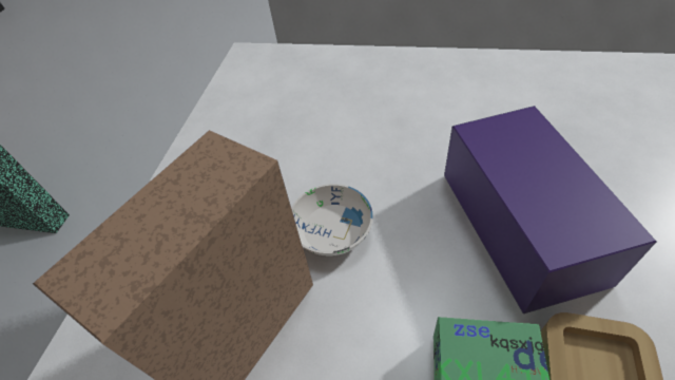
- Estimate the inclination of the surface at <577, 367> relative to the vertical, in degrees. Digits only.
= 90
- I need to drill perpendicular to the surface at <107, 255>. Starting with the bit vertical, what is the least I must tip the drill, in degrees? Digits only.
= 0
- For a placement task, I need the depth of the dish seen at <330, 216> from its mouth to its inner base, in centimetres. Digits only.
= 1.4
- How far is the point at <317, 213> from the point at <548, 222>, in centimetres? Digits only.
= 15.9
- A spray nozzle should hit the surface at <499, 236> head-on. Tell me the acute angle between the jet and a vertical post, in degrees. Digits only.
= 90
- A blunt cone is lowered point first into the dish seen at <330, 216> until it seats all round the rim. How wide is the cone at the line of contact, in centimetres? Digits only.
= 5.9
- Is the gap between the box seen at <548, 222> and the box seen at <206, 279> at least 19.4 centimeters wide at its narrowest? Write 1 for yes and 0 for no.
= 0
